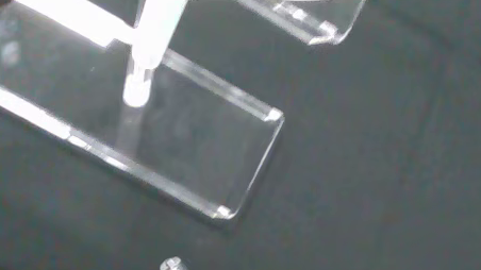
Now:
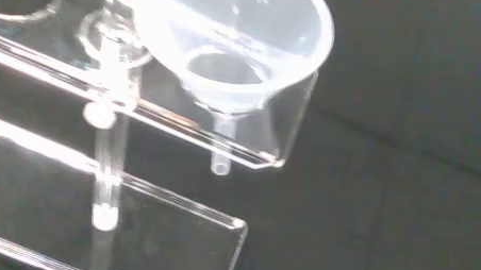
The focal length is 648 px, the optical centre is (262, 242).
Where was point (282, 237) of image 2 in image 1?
[319, 135]
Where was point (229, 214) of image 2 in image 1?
[266, 103]
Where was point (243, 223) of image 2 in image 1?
[279, 115]
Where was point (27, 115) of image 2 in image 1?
out of view
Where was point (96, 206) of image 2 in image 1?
[128, 80]
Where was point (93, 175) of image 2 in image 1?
[128, 46]
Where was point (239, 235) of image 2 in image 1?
[274, 127]
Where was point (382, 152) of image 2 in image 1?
[439, 54]
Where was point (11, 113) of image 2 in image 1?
out of view
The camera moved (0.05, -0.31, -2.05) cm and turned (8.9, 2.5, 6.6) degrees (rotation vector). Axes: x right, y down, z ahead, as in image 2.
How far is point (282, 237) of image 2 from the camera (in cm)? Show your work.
In image 1: (319, 135)
Lens distortion: small
Corrected for the turn = (319, 135) rotated by (-8.9, -2.5, -6.6) degrees = (283, 232)
Disparity in y = 232 − 237 = -5 px, too small to triangulate
Depth ≈ 52.7 cm
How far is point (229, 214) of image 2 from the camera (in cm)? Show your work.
In image 1: (266, 103)
Lens distortion: small
Corrected for the turn = (266, 103) rotated by (-8.9, -2.5, -6.6) degrees = (228, 207)
Disparity in y = 207 − 214 = -7 px, too small to triangulate
Depth ≈ 52.5 cm
